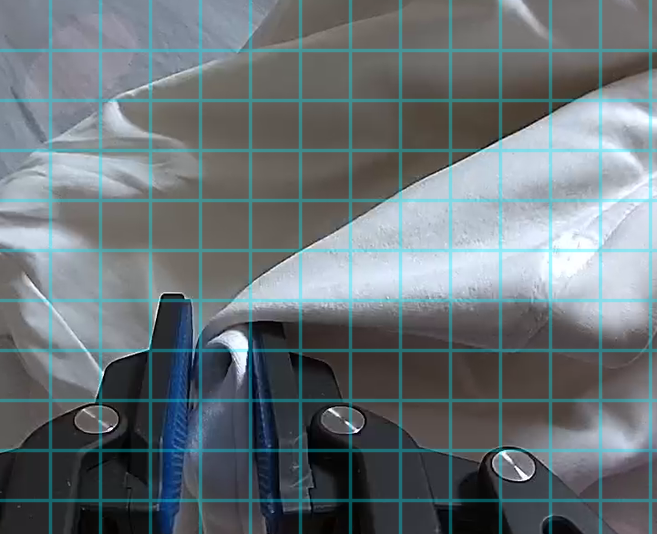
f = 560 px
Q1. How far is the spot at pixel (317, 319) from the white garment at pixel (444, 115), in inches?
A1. 4

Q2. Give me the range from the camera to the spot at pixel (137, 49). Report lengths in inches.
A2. 11

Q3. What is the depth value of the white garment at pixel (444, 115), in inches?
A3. 7

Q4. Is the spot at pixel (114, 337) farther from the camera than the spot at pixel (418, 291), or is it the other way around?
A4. spot at pixel (114, 337)

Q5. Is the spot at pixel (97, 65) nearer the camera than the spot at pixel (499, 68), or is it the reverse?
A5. spot at pixel (499, 68)

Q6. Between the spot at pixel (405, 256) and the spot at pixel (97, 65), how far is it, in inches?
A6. 10

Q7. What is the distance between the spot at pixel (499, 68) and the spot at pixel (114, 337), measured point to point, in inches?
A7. 6

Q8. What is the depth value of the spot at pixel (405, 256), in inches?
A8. 5

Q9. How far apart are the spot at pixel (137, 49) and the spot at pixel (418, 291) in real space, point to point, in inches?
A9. 9

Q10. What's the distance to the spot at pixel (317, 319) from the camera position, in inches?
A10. 4

